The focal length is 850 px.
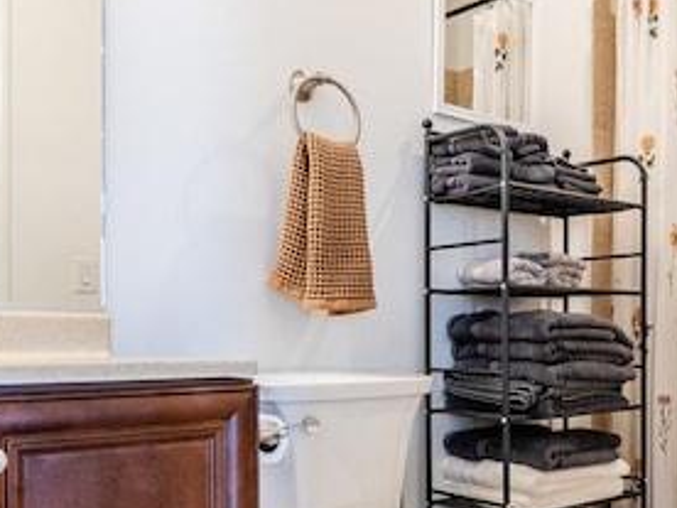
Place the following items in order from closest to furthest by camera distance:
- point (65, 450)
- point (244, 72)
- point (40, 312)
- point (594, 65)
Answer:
1. point (65, 450)
2. point (40, 312)
3. point (244, 72)
4. point (594, 65)

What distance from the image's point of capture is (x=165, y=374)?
1236 mm

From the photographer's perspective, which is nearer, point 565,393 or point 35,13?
point 35,13

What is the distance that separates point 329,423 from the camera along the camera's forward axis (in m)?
1.69

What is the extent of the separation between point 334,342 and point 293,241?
297mm

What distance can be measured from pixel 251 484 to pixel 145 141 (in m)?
0.84

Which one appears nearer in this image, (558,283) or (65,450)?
(65,450)

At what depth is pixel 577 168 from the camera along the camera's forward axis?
2.31m

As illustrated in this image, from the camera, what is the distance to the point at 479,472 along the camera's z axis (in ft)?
6.92

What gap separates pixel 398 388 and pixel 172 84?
0.81m

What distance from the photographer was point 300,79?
206cm

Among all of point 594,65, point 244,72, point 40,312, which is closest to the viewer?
point 40,312

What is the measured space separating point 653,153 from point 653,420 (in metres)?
0.80

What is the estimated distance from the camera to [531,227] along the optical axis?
2.56 meters

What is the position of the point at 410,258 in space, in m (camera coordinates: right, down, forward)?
(0.20, 0.02, 2.27)

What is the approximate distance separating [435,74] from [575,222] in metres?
0.67

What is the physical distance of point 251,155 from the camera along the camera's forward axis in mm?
1974

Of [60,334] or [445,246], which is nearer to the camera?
[60,334]

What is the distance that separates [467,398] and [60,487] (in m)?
1.29

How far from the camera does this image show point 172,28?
1.88m

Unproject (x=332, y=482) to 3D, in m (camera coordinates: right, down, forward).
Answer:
(-0.01, 0.47, 1.71)

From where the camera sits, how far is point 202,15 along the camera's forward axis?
193cm

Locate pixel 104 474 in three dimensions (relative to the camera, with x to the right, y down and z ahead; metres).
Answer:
(-0.32, 0.30, 1.16)
